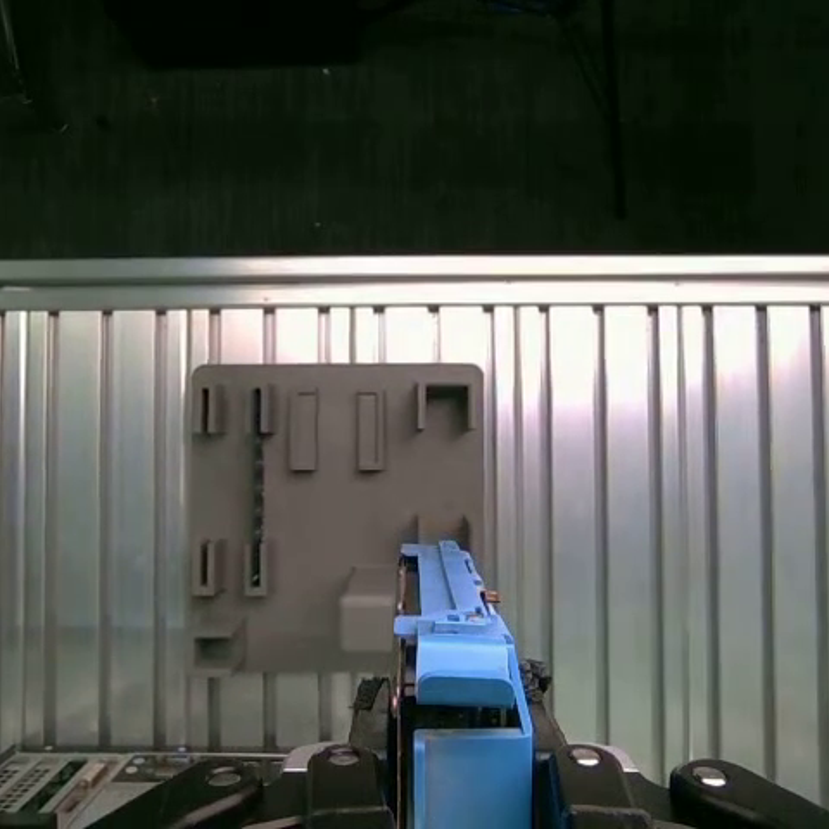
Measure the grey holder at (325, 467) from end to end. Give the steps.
True span ≈ 21.4 cm
Endpoints: (335, 367), (335, 670)
Span in pixels = 670 − 367 = 303 px
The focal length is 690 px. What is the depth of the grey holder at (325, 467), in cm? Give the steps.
Distance from the camera = focal length × true span ÷ span in pixels = 690 × 21.4 ÷ 303 = 48.7 cm
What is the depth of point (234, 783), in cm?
9.9
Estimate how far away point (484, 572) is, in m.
0.488
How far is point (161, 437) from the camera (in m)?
0.491
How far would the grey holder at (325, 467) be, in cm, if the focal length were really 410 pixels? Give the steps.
Distance from the camera = focal length × true span ÷ span in pixels = 410 × 21.4 ÷ 303 = 29.0 cm
